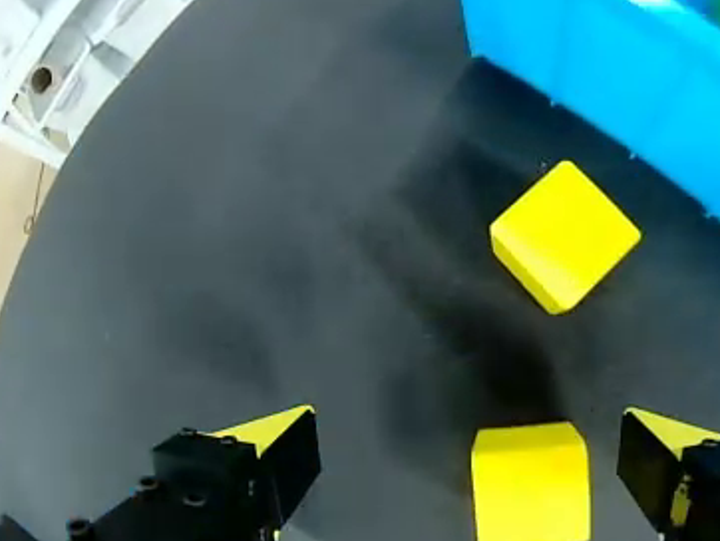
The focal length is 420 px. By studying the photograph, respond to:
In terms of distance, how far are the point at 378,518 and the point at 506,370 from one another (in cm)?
7.1

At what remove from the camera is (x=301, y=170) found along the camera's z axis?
164 mm

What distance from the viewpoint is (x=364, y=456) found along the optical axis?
138 mm

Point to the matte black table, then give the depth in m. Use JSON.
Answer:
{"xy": [211, 193], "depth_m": 0.177}

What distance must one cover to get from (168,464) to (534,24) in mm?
147

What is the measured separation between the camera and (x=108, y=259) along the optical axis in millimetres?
197

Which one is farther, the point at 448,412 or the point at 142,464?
the point at 142,464

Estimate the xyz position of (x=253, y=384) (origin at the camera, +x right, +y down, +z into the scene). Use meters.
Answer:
(-0.043, 0.043, 0.156)

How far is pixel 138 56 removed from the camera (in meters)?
1.080

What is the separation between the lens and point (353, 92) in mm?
163

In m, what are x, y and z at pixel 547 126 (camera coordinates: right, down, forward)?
(0.066, -0.053, 0.135)

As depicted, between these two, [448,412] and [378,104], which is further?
[378,104]

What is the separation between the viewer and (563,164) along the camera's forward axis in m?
0.102

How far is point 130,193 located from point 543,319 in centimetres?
20.6

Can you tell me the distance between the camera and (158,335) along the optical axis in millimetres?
176

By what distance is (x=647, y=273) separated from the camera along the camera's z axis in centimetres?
11.5

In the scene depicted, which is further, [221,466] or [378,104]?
[378,104]

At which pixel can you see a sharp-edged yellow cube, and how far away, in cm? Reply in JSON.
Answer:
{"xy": [528, 484], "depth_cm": 9.2}

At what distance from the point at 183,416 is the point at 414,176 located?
14.0 centimetres
